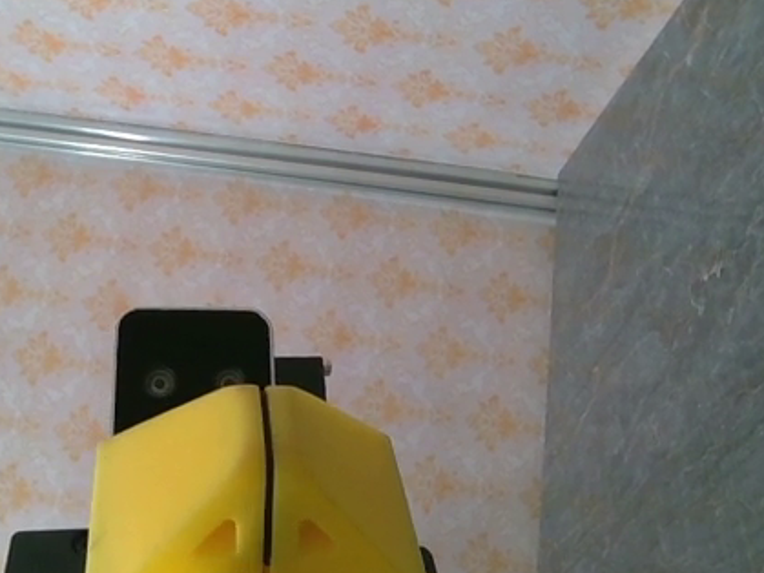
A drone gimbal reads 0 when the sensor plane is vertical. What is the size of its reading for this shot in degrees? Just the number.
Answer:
3
